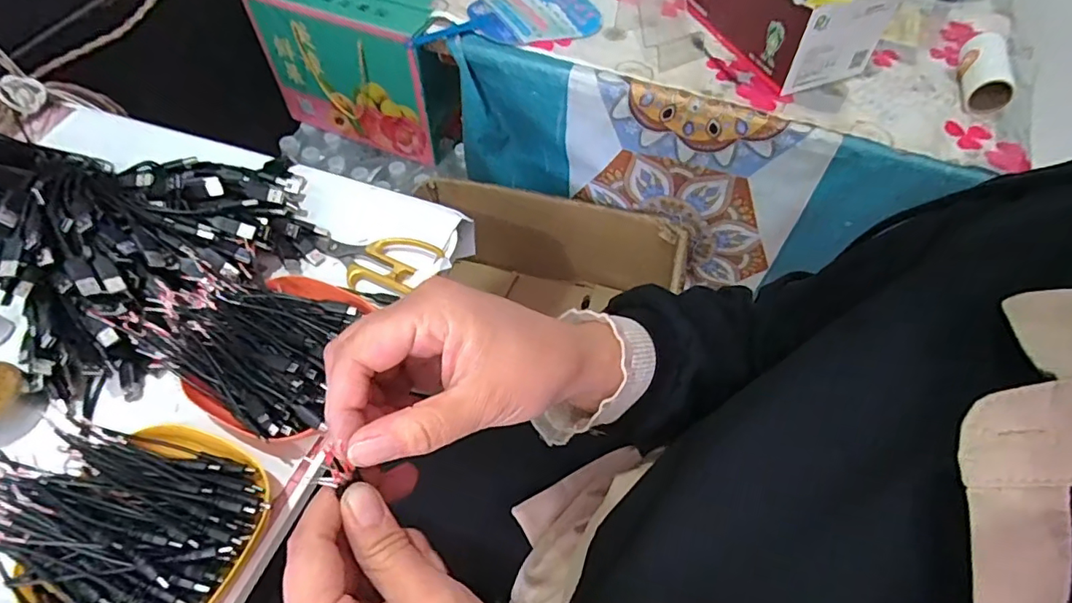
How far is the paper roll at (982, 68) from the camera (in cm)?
62.8
